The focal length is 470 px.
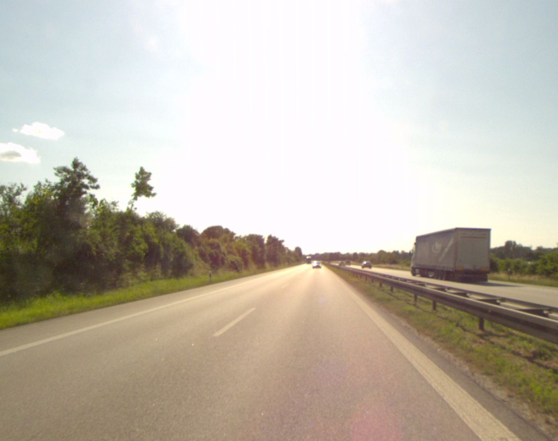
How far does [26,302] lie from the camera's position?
19.5m

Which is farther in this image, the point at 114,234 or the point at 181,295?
the point at 114,234

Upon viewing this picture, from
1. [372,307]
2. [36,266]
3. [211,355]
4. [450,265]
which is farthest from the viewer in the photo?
[450,265]

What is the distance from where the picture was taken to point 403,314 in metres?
12.9

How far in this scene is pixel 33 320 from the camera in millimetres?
15314

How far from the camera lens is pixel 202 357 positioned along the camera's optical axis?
8412 mm

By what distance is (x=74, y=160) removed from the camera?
25441 millimetres

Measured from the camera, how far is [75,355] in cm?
926

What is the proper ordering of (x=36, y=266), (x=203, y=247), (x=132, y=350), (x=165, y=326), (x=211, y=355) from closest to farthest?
(x=211, y=355) < (x=132, y=350) < (x=165, y=326) < (x=36, y=266) < (x=203, y=247)

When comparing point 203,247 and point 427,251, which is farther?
point 203,247

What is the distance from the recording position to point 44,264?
2380cm

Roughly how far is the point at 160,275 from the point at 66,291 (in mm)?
12910

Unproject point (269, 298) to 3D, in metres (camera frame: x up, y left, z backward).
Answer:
(-3.56, 0.35, -21.28)

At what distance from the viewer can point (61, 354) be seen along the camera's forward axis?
9336mm

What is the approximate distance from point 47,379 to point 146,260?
28893 mm

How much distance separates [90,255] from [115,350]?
1725 cm

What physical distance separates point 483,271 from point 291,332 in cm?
2399

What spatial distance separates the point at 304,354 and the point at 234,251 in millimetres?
63443

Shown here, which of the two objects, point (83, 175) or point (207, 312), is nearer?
point (207, 312)

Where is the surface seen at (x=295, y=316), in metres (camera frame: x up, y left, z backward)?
(-2.91, -0.54, -14.12)

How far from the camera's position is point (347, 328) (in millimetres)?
11030

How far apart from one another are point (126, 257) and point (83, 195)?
20.4 ft

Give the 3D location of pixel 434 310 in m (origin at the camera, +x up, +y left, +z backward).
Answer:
(-2.59, -4.47, -12.99)
